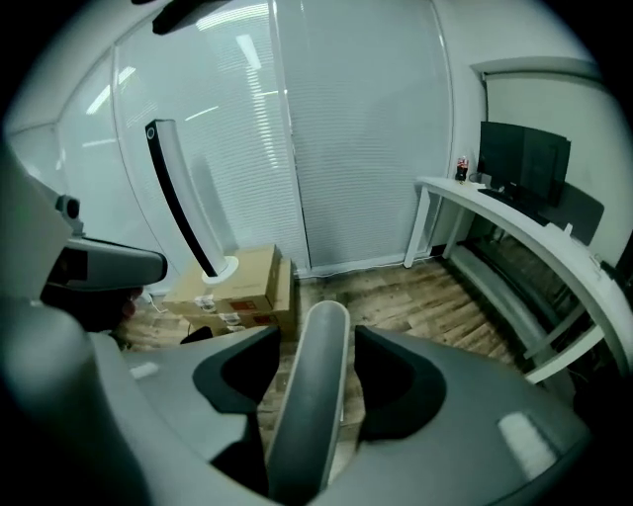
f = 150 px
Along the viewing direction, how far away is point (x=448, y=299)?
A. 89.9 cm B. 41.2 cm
A.
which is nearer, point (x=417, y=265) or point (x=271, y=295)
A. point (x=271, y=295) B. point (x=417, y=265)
A.
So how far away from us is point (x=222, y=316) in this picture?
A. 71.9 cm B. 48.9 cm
A.
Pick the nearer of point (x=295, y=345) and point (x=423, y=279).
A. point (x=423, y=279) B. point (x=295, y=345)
B.
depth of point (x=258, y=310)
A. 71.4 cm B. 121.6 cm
A.
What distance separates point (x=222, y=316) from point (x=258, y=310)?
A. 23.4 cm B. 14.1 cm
A.
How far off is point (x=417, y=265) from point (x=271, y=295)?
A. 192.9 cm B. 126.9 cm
B.
